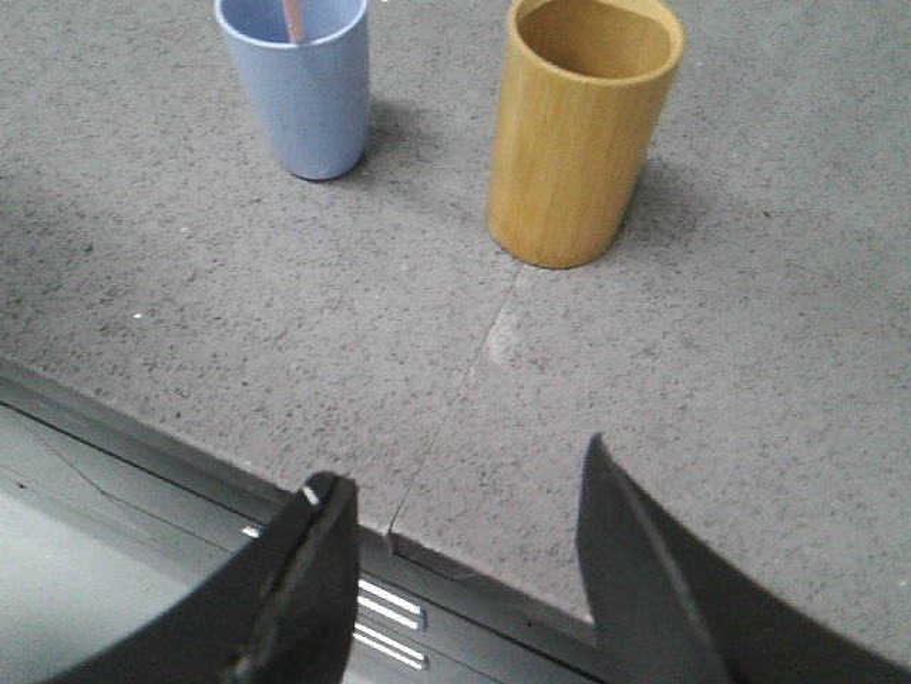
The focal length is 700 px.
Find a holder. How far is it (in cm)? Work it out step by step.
Pixel: (581, 128)
Edges: (497, 122), (650, 139)
Size in the image = √((650 - 497)² + (139 - 122)²) = 154 px
Real size ≈ 7.4 cm
Distance from the camera = focal length × real size / size in the image = 700 × 7.4 / 154 = 33.6 cm
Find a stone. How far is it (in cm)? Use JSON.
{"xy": [469, 378], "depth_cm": 36.9}
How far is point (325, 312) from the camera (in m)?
0.39
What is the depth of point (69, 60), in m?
0.50
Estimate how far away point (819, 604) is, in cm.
31.1
